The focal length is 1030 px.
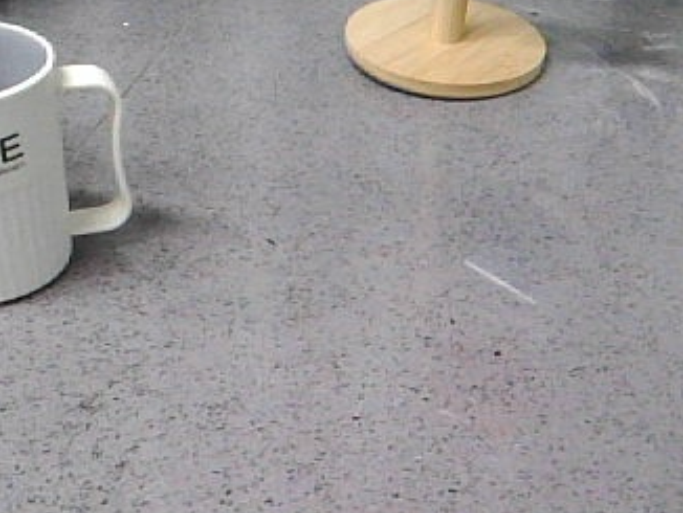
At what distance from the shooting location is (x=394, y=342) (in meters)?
0.43

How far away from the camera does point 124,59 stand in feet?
2.12

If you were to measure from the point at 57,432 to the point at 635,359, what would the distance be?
0.23 m

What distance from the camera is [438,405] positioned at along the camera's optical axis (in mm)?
401

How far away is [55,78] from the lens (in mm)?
418

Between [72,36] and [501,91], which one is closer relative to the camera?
[501,91]

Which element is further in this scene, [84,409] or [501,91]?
[501,91]

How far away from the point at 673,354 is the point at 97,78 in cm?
26.7

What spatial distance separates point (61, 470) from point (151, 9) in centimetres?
42.8

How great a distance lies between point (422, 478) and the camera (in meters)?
0.37

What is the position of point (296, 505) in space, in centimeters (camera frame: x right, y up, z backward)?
(-1.6, -8.7, -35.5)

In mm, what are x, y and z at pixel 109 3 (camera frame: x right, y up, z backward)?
(-158, 172, -719)

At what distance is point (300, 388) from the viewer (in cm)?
40.5

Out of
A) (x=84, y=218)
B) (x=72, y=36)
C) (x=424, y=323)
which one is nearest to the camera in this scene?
(x=424, y=323)

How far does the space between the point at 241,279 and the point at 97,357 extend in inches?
3.11

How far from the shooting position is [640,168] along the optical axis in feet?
1.84

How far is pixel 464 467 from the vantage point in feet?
1.23

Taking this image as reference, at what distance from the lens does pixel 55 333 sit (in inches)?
16.80

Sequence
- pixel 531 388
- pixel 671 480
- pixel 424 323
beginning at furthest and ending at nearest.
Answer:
pixel 424 323
pixel 531 388
pixel 671 480

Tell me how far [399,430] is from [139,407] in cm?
10.0

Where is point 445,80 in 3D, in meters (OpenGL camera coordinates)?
(0.061, 0.103, -0.617)

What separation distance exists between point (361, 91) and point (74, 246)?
22.0 centimetres

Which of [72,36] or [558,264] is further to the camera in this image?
[72,36]
